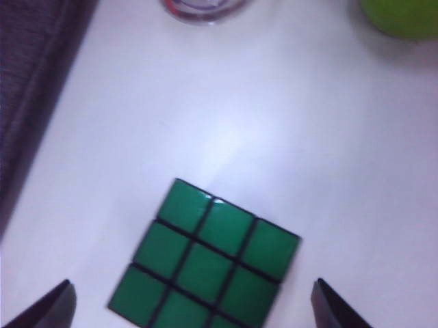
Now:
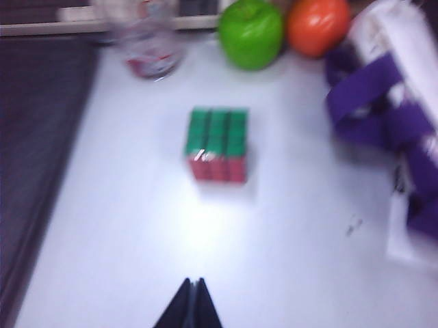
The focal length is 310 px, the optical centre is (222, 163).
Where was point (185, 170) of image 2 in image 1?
hidden
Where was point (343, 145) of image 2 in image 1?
out of view
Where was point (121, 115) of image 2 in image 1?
[126, 92]
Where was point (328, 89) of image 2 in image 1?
out of view
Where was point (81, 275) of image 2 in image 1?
out of view
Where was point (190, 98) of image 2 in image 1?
[261, 79]
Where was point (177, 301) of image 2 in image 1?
on the gripper
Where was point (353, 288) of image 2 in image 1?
out of view
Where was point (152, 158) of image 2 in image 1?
hidden
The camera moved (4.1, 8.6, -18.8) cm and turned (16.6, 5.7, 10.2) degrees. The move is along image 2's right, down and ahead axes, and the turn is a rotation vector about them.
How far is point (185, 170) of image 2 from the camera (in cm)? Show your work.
In image 1: hidden, so can't triangulate
Depth by eye ≈ 34.2 cm
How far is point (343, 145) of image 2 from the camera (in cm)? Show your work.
In image 1: out of view, so can't triangulate
Depth by eye ≈ 34.2 cm
